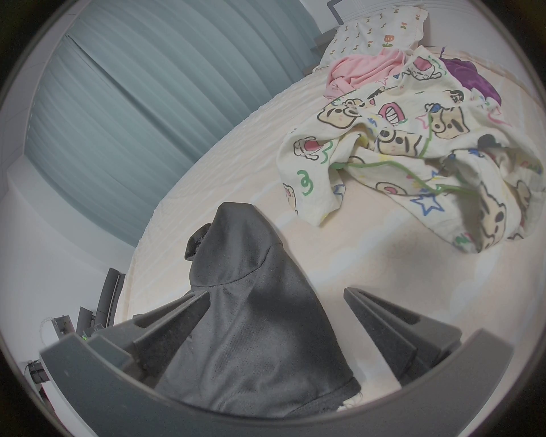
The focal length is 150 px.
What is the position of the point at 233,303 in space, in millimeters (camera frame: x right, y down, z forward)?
(-38, 84, 130)

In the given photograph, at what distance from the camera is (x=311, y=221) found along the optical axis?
5.00 inches

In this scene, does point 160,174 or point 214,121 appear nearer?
point 214,121

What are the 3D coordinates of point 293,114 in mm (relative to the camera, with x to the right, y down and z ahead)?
(59, -299, 367)

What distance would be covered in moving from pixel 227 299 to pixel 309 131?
18.1 cm

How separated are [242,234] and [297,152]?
0.344ft

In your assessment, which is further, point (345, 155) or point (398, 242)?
point (345, 155)

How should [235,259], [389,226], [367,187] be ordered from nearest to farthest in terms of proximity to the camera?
1. [389,226]
2. [367,187]
3. [235,259]

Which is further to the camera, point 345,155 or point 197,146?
point 197,146

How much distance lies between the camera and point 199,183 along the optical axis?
512 mm

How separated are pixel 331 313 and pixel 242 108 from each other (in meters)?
1.385

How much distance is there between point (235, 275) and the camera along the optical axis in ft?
0.471

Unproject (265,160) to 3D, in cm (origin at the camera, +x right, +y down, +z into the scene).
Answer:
(-1.4, -11.8, 28.6)

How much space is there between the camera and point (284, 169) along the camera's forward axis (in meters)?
0.131

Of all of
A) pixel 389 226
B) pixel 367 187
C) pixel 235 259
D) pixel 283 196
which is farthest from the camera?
pixel 283 196

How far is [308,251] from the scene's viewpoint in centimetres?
13.1

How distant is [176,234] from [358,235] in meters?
0.432

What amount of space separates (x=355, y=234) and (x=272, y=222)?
0.094 m

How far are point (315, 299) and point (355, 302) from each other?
0.113 ft

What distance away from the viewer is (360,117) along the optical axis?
0.101 m

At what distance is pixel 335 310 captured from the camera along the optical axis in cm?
9.1

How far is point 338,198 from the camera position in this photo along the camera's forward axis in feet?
0.441

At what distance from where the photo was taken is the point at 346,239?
116mm
